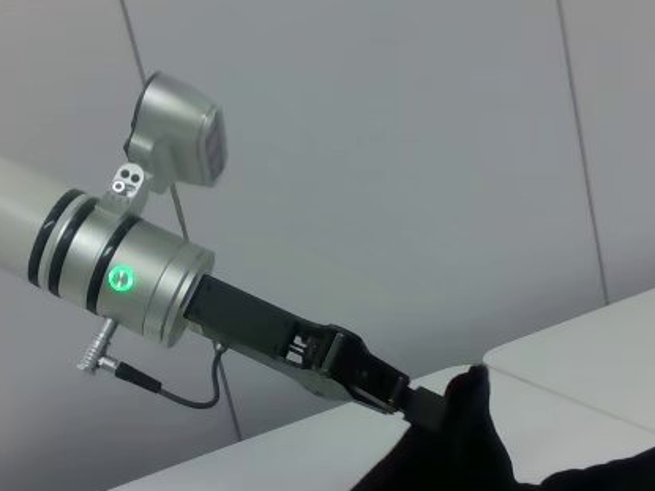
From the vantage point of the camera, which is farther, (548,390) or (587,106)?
(587,106)

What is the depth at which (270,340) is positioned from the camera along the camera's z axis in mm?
517

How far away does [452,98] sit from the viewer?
898 mm

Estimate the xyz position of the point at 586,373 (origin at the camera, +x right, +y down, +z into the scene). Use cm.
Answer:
(20.6, 10.2, 77.7)

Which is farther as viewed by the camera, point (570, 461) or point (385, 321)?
point (385, 321)

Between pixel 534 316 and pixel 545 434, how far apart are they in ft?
0.96

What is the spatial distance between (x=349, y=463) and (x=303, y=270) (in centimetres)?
22.6

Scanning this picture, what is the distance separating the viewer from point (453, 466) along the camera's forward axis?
1.815 ft

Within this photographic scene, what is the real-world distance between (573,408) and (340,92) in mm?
342

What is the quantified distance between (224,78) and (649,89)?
420mm

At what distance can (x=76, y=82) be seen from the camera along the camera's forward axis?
792mm

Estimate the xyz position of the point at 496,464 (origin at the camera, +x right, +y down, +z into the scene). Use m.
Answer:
(0.100, 0.130, 0.572)

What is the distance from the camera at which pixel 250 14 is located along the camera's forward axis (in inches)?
32.58

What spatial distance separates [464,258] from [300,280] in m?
0.17

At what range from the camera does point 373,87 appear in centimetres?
87.3

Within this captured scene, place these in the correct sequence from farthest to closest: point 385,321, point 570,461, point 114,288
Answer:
1. point 385,321
2. point 570,461
3. point 114,288

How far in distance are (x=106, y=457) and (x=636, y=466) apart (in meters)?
0.46

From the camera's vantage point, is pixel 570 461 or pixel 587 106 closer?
pixel 570 461

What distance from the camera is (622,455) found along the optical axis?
629 mm

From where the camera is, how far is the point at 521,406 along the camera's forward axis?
741 mm

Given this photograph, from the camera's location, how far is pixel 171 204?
83.4 cm

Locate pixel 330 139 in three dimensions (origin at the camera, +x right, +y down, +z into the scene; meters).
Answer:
(0.003, -0.096, 0.868)

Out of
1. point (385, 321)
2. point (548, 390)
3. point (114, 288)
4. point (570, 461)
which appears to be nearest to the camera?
point (114, 288)
